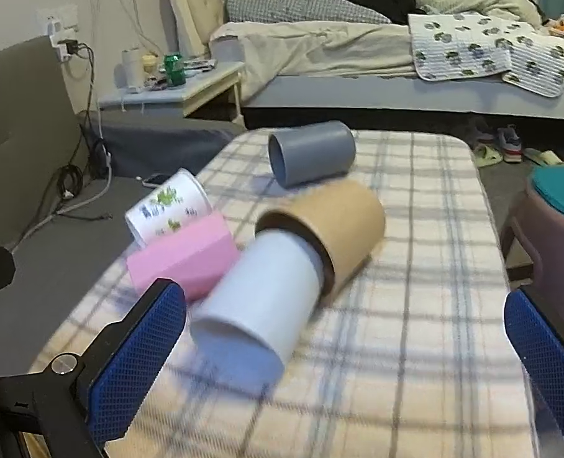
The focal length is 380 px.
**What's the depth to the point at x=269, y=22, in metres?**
1.586 metres

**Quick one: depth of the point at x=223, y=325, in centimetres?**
26.0 centimetres

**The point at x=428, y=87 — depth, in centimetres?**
134.5 centimetres

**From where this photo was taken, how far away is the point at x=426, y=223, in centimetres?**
39.4 centimetres

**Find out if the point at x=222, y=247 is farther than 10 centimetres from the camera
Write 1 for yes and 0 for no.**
1

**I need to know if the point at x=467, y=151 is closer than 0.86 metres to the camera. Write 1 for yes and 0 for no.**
1

